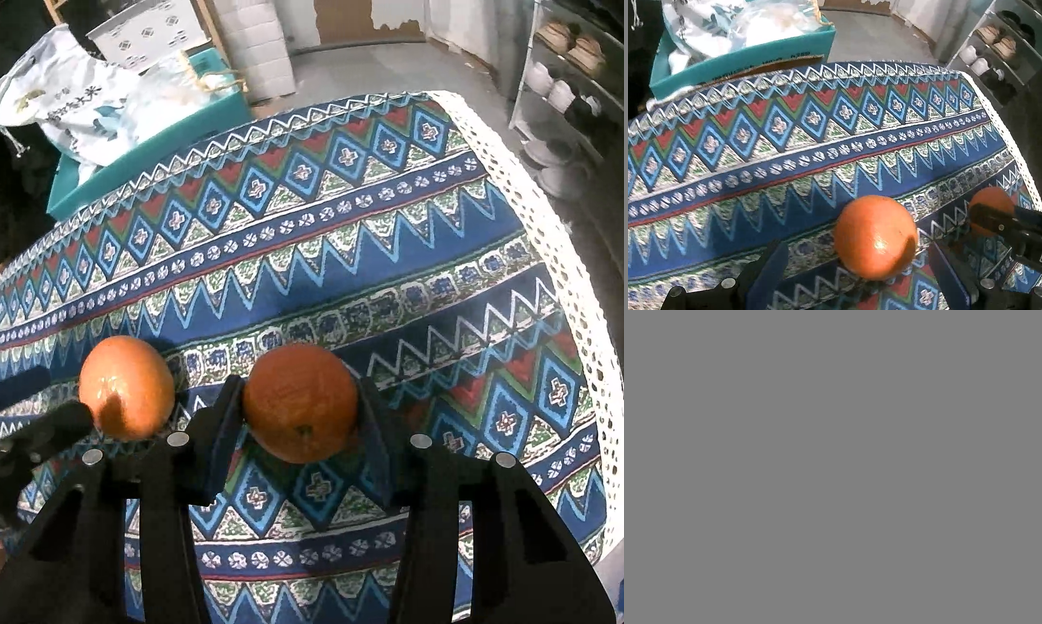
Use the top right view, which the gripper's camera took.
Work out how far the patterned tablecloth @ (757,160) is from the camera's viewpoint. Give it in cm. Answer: approx. 17.1 centimetres
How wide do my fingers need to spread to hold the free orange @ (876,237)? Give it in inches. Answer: approx. 2.4 inches
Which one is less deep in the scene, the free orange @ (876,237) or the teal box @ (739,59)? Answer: the free orange
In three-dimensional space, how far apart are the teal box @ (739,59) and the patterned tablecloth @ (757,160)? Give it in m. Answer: approx. 0.215 metres
